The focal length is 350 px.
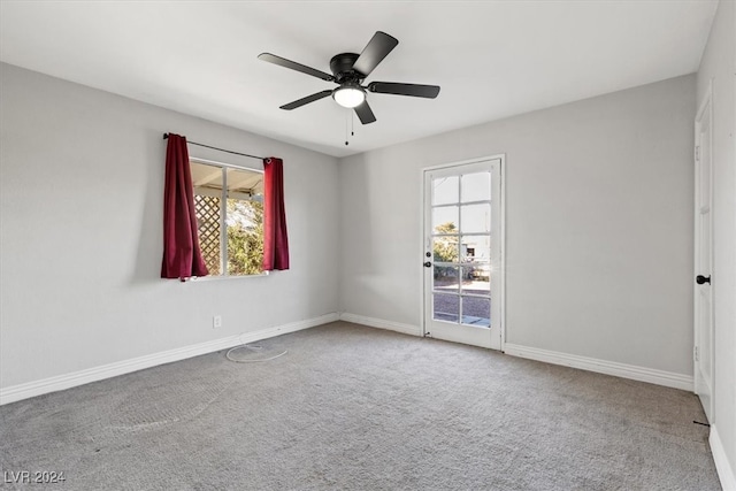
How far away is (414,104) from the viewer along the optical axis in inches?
128

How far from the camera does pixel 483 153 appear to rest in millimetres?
3748

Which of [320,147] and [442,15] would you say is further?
[320,147]

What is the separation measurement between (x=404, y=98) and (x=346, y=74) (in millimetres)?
929

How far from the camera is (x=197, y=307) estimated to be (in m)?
3.56

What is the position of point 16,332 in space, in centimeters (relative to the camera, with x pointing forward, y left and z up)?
(254, 255, -63)

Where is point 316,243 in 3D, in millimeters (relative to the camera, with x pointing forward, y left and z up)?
(4820, 706, 32)

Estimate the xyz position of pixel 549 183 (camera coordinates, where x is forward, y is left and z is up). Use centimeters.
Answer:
(331, -172, 59)

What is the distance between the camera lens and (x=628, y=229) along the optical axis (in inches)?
114

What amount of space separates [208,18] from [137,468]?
97.6 inches

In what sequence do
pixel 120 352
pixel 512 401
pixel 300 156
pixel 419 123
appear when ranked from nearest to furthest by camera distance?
1. pixel 512 401
2. pixel 120 352
3. pixel 419 123
4. pixel 300 156

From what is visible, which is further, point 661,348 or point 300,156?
point 300,156

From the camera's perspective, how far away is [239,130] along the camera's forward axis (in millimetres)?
3945

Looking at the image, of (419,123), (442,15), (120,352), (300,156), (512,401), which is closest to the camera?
(442,15)

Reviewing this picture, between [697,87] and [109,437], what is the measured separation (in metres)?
4.60

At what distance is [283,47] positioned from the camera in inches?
91.8

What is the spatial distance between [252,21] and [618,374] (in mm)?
3780

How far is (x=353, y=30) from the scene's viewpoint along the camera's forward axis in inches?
84.0

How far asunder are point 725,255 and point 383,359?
2.56 meters

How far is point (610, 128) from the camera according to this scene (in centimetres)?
298

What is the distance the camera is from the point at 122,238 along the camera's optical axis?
3061 mm

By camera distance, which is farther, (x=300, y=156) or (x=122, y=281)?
(x=300, y=156)

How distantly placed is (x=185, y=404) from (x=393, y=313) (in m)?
2.63
